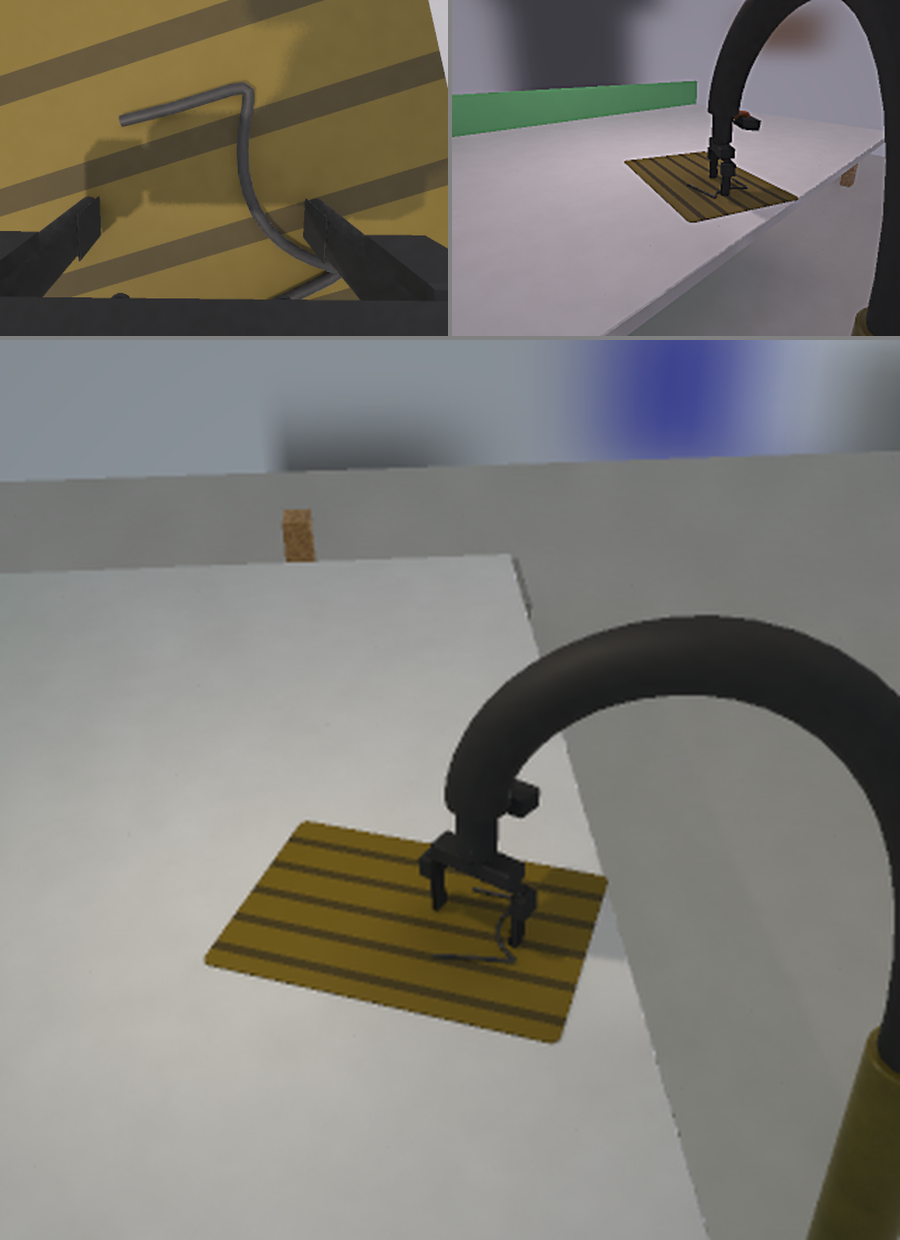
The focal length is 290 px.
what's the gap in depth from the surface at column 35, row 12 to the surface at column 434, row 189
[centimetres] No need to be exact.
3cm
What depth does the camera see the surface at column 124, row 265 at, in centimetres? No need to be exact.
15cm
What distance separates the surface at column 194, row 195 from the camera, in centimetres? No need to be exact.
14cm
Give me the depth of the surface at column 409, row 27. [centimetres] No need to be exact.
14cm
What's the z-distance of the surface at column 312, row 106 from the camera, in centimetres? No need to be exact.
14cm
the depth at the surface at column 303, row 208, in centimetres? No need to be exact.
15cm
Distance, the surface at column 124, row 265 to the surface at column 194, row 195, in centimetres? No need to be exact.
5cm
